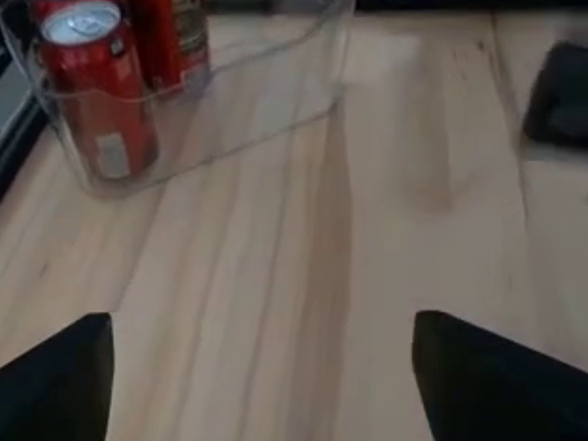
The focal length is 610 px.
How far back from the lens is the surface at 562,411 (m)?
~0.073 m

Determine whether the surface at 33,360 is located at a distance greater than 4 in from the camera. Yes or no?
no

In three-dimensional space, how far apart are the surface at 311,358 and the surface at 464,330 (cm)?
~27.5 cm

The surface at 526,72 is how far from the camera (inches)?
~21.8 in

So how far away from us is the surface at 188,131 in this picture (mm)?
~460 mm

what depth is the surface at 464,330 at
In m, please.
~0.100 m

